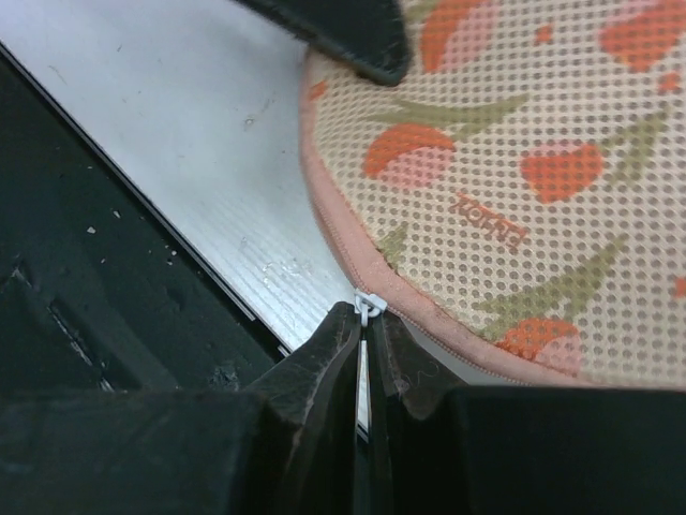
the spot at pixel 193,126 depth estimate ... 0.226 meters
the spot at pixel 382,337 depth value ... 0.111 meters
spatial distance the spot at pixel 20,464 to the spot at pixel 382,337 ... 0.085 meters
